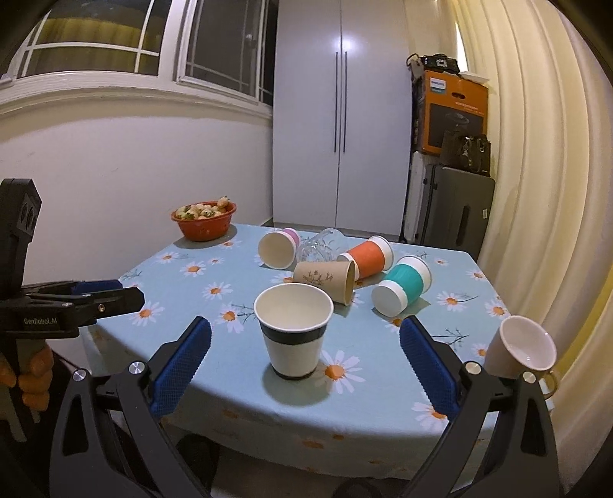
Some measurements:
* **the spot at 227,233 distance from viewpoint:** 63.8 cm.
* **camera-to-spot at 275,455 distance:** 26.9 cm.
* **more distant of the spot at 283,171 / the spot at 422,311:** The spot at 283,171.
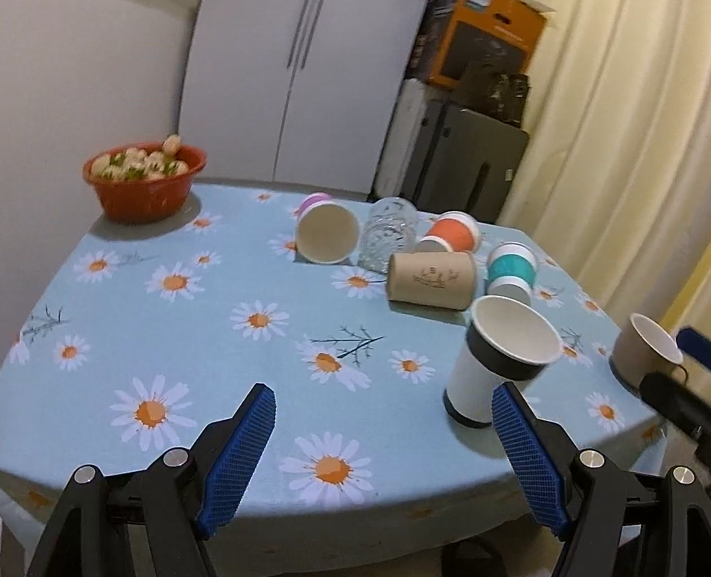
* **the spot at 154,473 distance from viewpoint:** 6.6 cm.
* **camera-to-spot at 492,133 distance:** 116.9 cm.
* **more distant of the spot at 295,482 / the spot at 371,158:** The spot at 371,158.
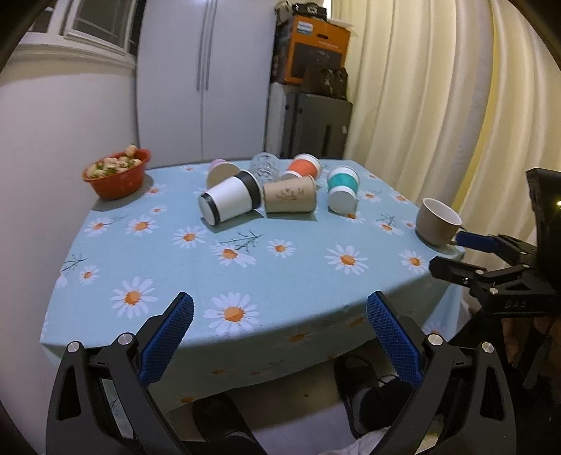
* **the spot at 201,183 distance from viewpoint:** 46.6 cm.
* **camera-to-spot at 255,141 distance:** 164.5 cm.
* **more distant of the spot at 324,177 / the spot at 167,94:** The spot at 167,94.
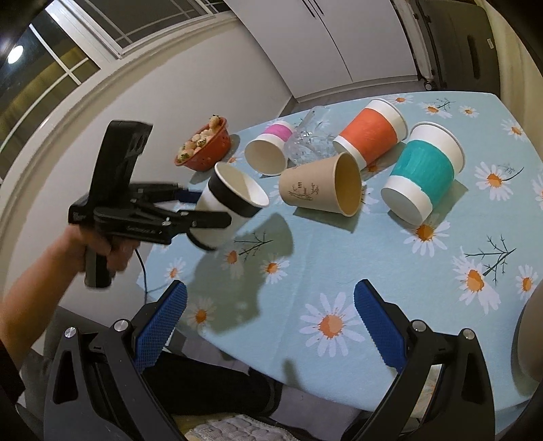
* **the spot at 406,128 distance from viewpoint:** 20.4 cm.
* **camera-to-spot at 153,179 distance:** 71.7 cm.
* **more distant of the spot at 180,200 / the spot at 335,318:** The spot at 180,200.
